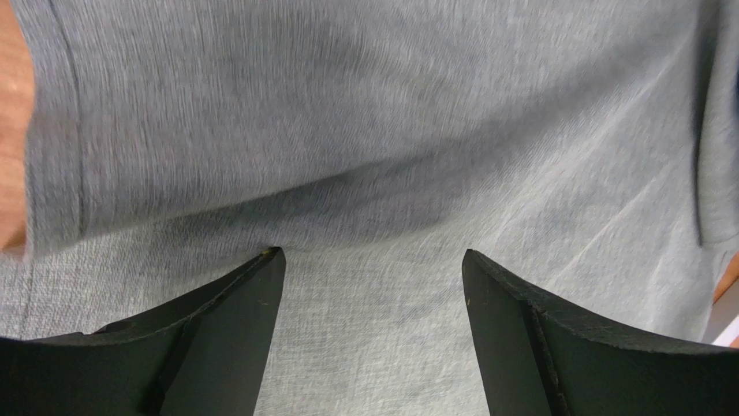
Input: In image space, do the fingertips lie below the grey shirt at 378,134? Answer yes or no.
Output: Yes
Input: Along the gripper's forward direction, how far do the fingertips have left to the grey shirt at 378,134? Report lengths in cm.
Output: 4.3
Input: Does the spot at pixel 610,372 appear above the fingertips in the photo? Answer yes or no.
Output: No
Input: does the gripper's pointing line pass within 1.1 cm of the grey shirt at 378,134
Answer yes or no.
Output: No
